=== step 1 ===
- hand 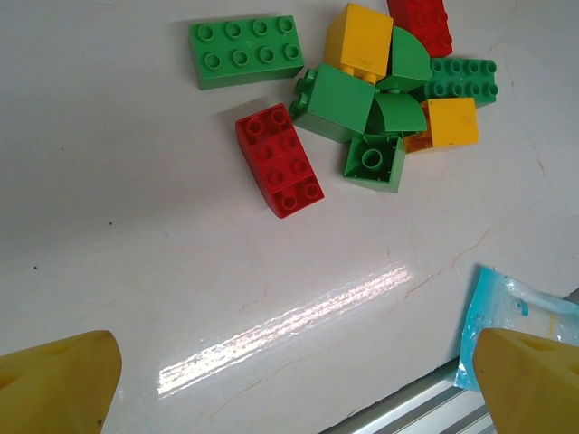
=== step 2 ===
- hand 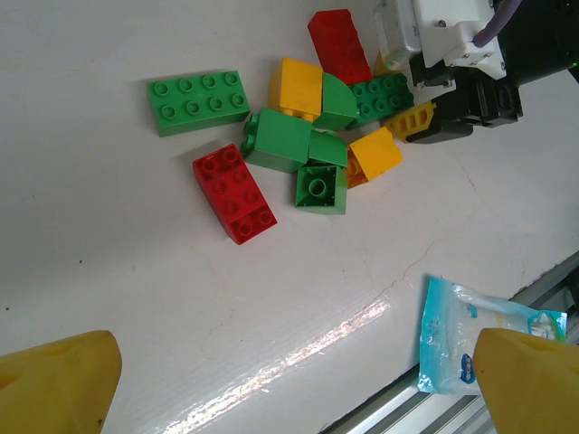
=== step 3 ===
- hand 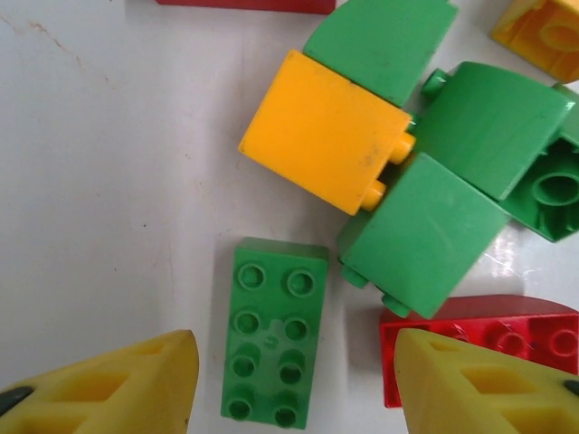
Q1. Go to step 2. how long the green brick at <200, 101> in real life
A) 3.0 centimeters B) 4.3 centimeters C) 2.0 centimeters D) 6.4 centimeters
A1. D) 6.4 centimeters

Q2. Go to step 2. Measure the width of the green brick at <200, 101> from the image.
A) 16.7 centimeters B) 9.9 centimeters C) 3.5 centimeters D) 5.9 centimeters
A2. C) 3.5 centimeters

